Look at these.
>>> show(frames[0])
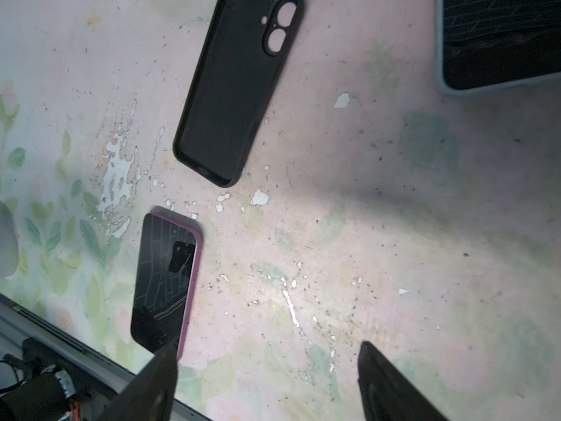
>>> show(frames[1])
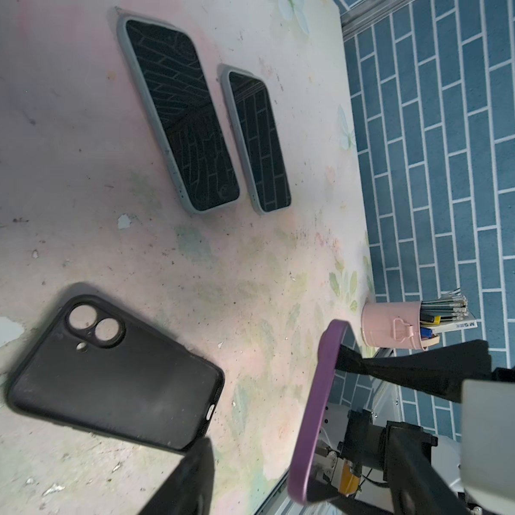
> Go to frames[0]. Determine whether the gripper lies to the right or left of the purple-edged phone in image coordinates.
right
